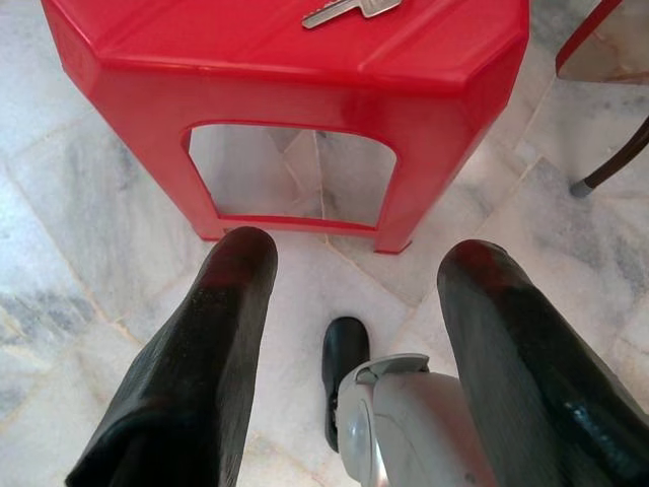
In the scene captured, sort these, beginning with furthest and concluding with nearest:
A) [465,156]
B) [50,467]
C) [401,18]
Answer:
[50,467] → [465,156] → [401,18]

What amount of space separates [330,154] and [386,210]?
0.27 metres

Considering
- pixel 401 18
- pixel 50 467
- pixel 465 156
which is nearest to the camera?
pixel 401 18

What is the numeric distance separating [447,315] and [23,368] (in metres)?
0.73

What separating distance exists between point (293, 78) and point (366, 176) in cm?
45.6

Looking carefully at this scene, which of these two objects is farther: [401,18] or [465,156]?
[465,156]

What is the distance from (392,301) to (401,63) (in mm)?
472

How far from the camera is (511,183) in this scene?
67.3 cm

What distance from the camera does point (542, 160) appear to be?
0.68 m

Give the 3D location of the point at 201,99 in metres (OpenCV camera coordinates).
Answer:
(-0.070, -0.079, 0.227)

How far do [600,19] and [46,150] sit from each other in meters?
0.76

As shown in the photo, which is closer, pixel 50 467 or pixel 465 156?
pixel 465 156

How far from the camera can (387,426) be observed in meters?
0.26

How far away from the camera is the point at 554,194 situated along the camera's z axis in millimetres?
673

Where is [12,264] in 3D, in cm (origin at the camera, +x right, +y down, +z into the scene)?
(-48.9, 3.3, 63.4)

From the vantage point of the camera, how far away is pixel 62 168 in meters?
0.65

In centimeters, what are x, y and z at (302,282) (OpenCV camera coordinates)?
(-4.0, 6.2, 64.2)

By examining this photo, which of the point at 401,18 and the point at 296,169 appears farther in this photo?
the point at 296,169

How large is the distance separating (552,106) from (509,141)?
9.9 cm

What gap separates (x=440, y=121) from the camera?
0.24m

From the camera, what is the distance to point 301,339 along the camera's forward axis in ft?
2.07

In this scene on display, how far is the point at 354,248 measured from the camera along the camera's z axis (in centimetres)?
65.1

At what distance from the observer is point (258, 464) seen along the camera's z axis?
608 mm
